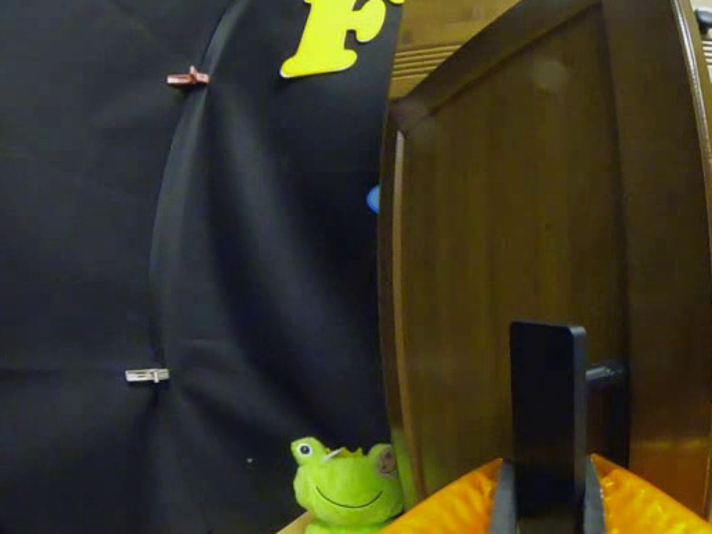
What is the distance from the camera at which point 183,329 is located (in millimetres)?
928

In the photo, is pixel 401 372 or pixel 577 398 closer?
pixel 577 398

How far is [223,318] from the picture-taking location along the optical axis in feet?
3.13

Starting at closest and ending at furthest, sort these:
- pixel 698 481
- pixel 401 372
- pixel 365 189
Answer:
1. pixel 698 481
2. pixel 401 372
3. pixel 365 189

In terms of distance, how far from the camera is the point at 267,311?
0.94m

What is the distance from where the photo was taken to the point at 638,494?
8.5 cm

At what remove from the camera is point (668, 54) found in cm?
10.3

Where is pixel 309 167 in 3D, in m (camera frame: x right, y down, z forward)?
(-0.109, -0.231, 0.916)

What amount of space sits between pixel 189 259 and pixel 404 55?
0.73 metres

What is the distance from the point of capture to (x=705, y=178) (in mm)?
95

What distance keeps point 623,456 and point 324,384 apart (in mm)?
824

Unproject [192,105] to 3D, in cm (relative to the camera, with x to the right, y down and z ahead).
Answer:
(-43.7, -41.3, 96.2)

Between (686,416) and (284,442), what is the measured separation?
3.172ft

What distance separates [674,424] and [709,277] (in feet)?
0.19

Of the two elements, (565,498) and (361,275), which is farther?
(361,275)

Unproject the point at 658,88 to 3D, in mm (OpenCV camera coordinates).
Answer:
(94, -70, 109)

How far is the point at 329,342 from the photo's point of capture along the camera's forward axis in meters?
0.90

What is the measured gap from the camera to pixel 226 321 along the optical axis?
953 mm

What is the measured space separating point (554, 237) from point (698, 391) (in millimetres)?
95

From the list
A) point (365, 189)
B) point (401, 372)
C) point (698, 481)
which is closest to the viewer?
point (698, 481)

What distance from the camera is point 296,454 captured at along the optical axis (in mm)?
532

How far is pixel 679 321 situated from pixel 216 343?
959mm

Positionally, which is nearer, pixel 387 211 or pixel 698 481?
pixel 698 481
